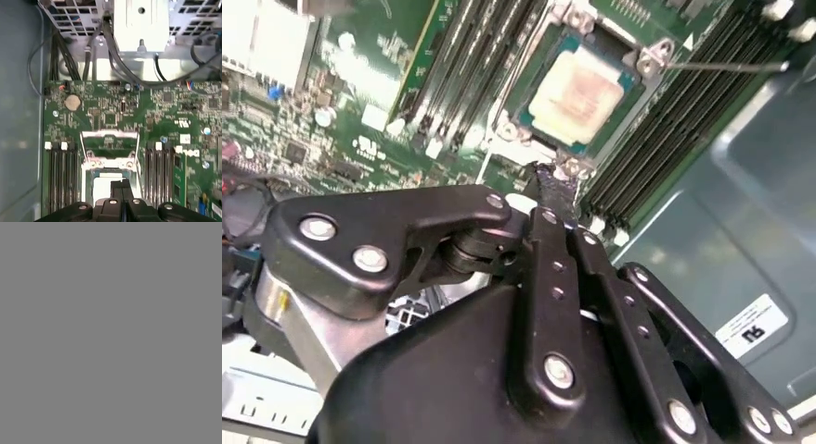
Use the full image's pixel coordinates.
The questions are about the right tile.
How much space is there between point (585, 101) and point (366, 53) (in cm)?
12.2

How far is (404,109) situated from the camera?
0.635 ft

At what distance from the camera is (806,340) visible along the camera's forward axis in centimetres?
13.8

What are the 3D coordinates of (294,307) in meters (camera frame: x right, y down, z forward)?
(-0.042, 0.016, 0.068)

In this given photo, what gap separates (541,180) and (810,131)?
0.444 feet

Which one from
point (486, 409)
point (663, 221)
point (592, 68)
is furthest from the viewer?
point (663, 221)

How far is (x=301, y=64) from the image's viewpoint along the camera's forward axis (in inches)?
7.52

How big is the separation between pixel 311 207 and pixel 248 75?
182 millimetres

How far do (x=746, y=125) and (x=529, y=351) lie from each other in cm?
21.7

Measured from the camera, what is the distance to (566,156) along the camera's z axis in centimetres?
22.8

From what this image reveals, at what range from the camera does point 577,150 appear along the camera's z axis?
0.733 ft

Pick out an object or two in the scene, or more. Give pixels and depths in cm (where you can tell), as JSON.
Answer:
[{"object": "thin wire lever", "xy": [717, 66]}, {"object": "cpu", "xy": [579, 93], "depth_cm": 20.1}]

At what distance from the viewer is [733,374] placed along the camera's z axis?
92 mm

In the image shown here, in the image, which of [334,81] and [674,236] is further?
[674,236]

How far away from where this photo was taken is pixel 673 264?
8.54 inches

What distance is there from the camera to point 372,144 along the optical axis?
224mm

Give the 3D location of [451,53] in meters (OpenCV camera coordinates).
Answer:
(-0.035, -0.088, 0.193)

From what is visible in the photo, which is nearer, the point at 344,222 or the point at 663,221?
the point at 344,222
